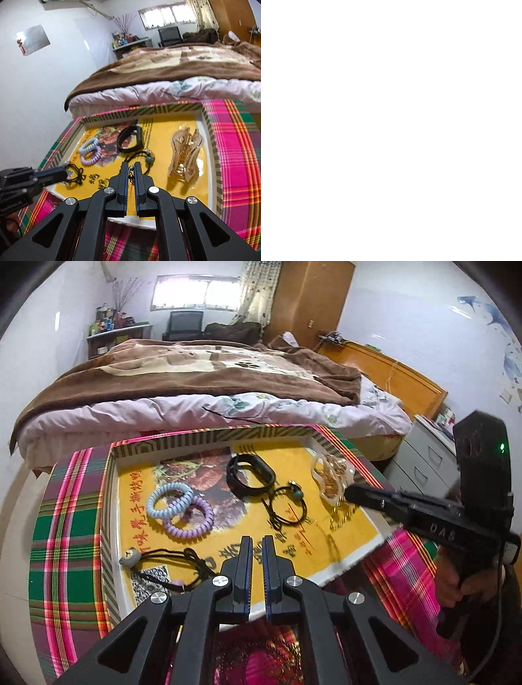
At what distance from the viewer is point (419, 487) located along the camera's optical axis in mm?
817

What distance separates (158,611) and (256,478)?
21.8 centimetres

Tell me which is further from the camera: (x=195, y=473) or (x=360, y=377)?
(x=360, y=377)

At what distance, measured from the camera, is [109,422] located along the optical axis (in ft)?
1.369

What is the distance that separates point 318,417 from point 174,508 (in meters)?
0.625

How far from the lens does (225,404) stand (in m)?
0.542

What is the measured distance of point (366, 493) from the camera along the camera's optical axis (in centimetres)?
15.8

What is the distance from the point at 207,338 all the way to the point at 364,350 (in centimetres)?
169.5

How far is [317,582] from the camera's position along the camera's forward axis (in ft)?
0.593

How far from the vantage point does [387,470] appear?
0.999 m

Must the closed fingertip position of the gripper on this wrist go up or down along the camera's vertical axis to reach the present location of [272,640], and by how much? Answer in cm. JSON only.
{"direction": "down", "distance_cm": 9.6}

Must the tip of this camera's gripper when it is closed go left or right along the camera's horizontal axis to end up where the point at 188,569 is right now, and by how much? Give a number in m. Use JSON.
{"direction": "left", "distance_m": 0.064}

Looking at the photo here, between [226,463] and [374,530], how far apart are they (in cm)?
23.0

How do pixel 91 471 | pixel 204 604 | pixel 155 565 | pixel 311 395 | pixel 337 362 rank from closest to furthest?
pixel 204 604, pixel 155 565, pixel 91 471, pixel 311 395, pixel 337 362

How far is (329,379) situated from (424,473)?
2.587 feet

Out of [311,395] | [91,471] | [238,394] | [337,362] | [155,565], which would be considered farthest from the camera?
[337,362]

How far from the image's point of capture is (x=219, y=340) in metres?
1.755

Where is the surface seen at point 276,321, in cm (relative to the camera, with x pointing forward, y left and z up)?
(175.1, -21.8, 200.1)

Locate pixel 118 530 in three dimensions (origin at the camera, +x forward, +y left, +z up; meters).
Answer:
(0.171, 0.148, -0.044)

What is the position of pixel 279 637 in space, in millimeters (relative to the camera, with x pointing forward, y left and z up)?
(140, -17, -129)

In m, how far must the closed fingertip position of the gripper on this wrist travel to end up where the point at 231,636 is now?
0.091

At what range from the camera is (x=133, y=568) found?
0.148 m

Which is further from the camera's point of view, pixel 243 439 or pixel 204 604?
pixel 243 439

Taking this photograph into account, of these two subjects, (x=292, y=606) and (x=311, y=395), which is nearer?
(x=292, y=606)

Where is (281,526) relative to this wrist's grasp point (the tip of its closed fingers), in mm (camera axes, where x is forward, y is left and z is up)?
(88, -26, -7)

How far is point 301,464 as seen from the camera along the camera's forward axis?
0.311 metres

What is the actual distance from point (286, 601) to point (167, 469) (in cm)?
22.8
